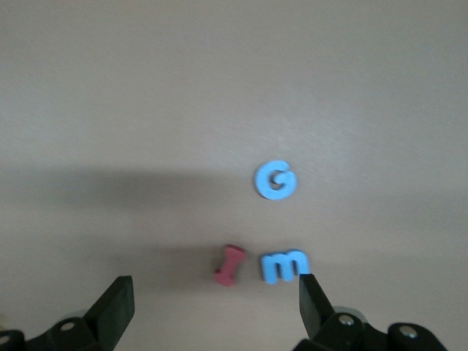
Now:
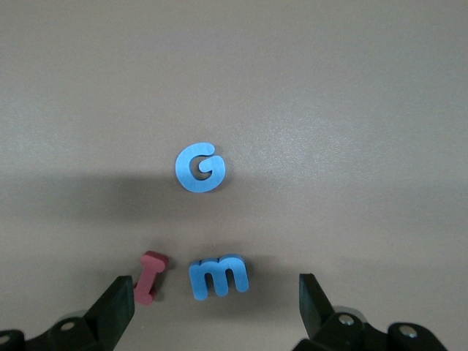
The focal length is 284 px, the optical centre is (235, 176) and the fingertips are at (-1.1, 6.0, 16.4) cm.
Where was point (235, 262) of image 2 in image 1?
[298, 255]
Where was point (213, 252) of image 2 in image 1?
[282, 247]
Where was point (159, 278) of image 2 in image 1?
[238, 266]
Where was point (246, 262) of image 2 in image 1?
[307, 256]
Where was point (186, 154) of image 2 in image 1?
[264, 169]
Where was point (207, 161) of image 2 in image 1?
[281, 175]
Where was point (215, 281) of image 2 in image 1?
[282, 270]
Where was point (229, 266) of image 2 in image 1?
[294, 258]
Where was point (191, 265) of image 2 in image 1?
[264, 256]
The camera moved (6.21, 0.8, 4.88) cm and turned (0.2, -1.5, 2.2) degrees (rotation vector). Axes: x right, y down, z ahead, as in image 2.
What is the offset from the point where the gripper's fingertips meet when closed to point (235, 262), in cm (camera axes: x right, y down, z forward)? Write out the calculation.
In image 1: (298, 255)
Lens distortion: small
Corrected for the turn = (298, 255) rotated by (-0.2, 1.5, -2.2) degrees = (309, 254)
Disparity in x = 309 - 235 = 74 px
Pixels from centre = 309 - 235 = 74 px
Depth = (focal length * move right - pixels from centre * move ahead) / disparity = (284 * 6.21 - 74 * 4.88) / 74 = (1763.64 - 361.12) / 74 = 1402.52 / 74 = 19.0 cm
Right of the camera = (x - centre x) * depth / focal length = (235 - 235) * 19.0 / 284 = 0.0 cm
Down from the camera = (y - centre y) * depth / focal length = (262 - 176) * 19.0 / 284 = 5.8 cm
Offset = (right, down, depth) - fingertips = (0.0, 5.8, 19.0) - (-1.1, 6.0, 16.4) = (1.1, -0.2, 2.6) cm
Between the fingers? no
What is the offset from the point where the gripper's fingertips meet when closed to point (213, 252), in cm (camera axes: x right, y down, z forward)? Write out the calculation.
In image 1: (282, 247)
Lens distortion: small
Corrected for the turn = (282, 247) rotated by (-0.2, 1.5, -2.2) degrees = (292, 246)
Disparity in x = 292 - 213 = 79 px
Pixels from centre = 292 - 235 = 57 px
Depth = (focal length * move right - pixels from centre * move ahead) / disparity = (284 * 6.21 - 57 * 4.88) / 79 = (1763.64 - 278.16) / 79 = 1485.48 / 79 = 18.8 cm
Right of the camera = (x - centre x) * depth / focal length = (213 - 235) * 18.8 / 284 = -1.5 cm
Down from the camera = (y - centre y) * depth / focal length = (252 - 176) * 18.8 / 284 = 5.0 cm
Offset = (right, down, depth) - fingertips = (-1.5, 5.0, 18.8) - (-1.1, 6.0, 16.4) = (-0.4, -1.0, 2.4) cm
Between the fingers? no
